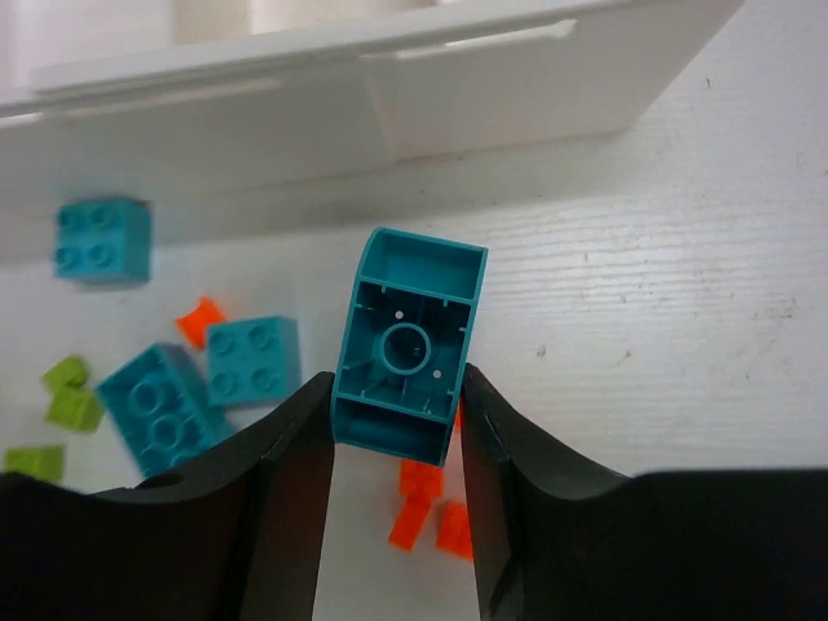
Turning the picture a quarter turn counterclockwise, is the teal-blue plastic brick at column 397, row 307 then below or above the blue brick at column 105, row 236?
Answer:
above
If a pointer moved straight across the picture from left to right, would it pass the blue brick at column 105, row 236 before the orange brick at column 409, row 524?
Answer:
yes
